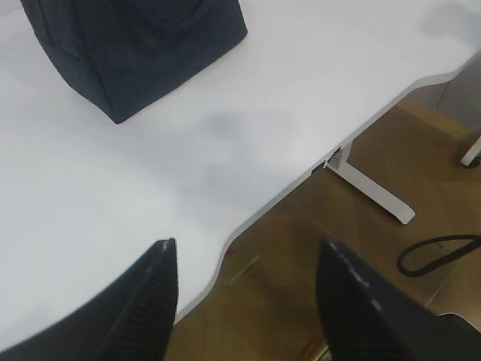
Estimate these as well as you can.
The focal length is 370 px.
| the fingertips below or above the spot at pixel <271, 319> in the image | above |
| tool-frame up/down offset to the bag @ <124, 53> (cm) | 5.4 up |
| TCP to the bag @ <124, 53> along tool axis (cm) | 23.7 |
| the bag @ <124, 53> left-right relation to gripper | left |
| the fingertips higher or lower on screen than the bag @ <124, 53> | lower |
